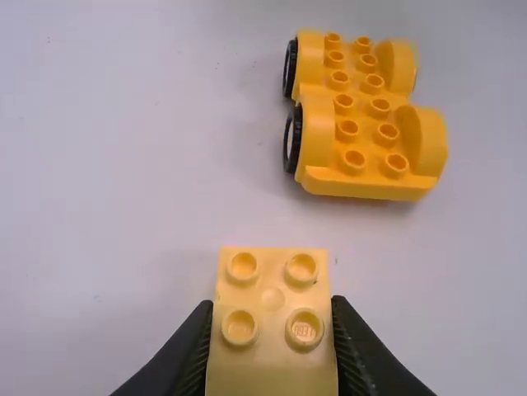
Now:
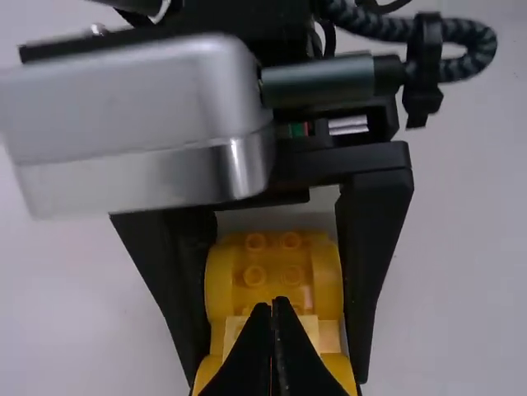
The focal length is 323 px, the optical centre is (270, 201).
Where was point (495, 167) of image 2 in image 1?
[508, 53]
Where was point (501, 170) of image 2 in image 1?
[513, 56]
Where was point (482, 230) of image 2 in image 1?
[486, 83]
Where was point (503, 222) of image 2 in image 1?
[504, 84]
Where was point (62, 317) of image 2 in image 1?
[119, 38]
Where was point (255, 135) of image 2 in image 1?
moved
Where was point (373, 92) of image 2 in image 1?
moved
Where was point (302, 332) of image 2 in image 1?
on the gripper
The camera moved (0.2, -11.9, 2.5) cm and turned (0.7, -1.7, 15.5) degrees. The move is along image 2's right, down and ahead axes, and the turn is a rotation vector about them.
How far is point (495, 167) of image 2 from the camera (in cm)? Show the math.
Match in image 1: (508, 53)
Lens distortion: small
With the camera's turn undone = (508, 53) rotated by (-0.7, 1.7, -15.5) degrees = (472, -5)
Disparity in y = -5 - 167 = -172 px
Pixels from centre = -5 - 201 = -206 px
Depth = (focal length * move down - pixels from centre * move ahead) / disparity = (323 * (-11.9) - (-206) * 2.5) / (-172) = (-3843.7 - (-515)) / (-172) = -3328.7 / (-172) = 19.4 cm
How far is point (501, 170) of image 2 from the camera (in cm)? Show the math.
Match in image 1: (513, 56)
Lens distortion: small
With the camera's turn undone = (513, 56) rotated by (-0.7, 1.7, -15.5) degrees = (478, -4)
Disparity in y = -4 - 170 = -174 px
Pixels from centre = -4 - 201 = -205 px
Depth = (focal length * move down - pixels from centre * move ahead) / disparity = (323 * (-11.9) - (-205) * 2.5) / (-174) = (-3843.7 - (-512.5)) / (-174) = -3331.2 / (-174) = 19.1 cm
